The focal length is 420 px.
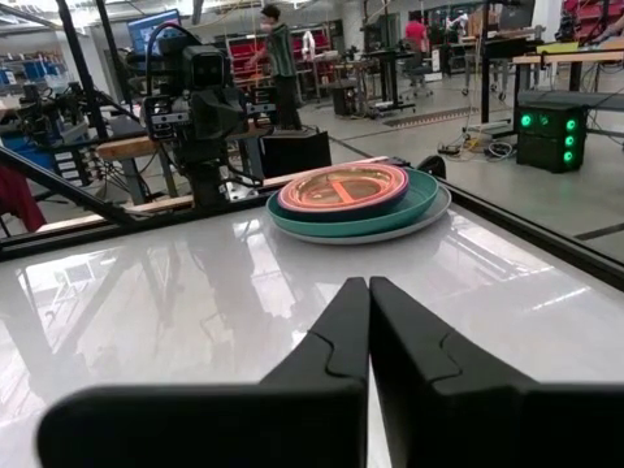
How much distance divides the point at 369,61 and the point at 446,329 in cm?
555.0

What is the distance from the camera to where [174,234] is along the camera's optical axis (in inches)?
27.64

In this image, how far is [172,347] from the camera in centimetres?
40.8

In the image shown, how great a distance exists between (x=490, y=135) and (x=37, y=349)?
4.13 meters

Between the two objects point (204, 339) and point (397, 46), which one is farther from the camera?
point (397, 46)

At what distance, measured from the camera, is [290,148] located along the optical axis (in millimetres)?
2376

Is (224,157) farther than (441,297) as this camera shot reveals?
Yes

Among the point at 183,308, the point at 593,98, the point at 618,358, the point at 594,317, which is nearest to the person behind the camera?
the point at 618,358

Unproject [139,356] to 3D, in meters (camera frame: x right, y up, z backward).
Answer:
(-0.163, -0.117, -0.403)

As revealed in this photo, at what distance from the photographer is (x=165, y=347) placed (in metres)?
0.41

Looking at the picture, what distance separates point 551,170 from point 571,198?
66.3 cm

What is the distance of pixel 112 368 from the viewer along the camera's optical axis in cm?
39.2

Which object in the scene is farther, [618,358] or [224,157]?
[224,157]

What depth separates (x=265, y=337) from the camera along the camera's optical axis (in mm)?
401

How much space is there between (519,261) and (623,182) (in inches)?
121.99

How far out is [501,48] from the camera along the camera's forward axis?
3.53 meters

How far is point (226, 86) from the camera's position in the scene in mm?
588

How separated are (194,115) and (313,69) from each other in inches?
200.35

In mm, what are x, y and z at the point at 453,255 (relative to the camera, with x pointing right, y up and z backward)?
(167, -25, -496)

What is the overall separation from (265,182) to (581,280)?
22.71 inches

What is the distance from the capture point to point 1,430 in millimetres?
339

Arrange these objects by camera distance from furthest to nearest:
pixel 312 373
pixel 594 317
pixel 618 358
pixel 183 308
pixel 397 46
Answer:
pixel 397 46, pixel 183 308, pixel 594 317, pixel 618 358, pixel 312 373

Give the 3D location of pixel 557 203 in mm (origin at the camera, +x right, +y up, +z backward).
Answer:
(1594, 199, -2692)
